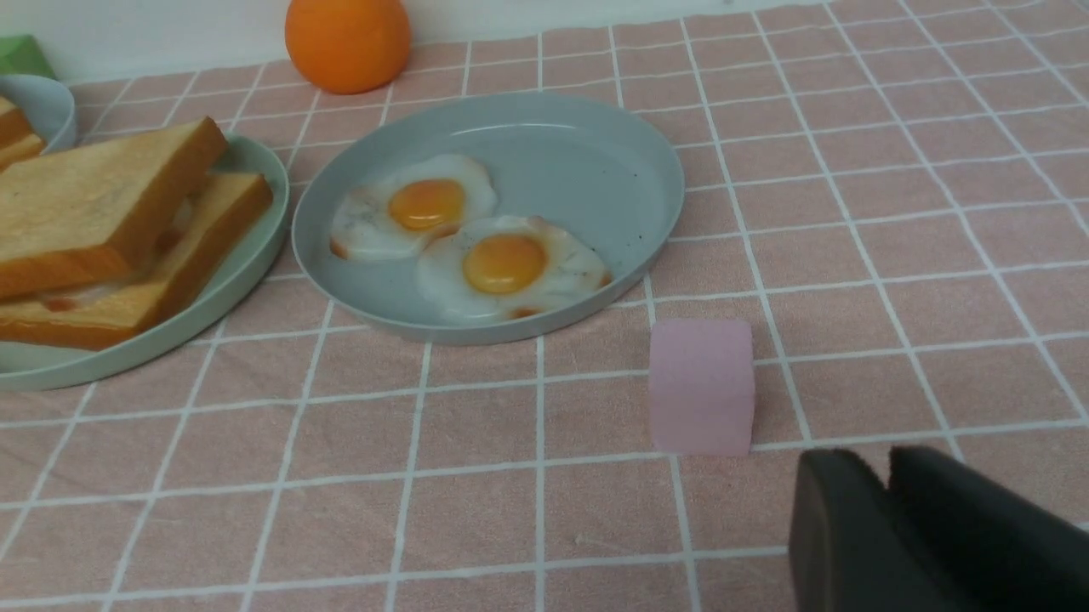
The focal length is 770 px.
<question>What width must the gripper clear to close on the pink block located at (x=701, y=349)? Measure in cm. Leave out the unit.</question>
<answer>3.5</answer>
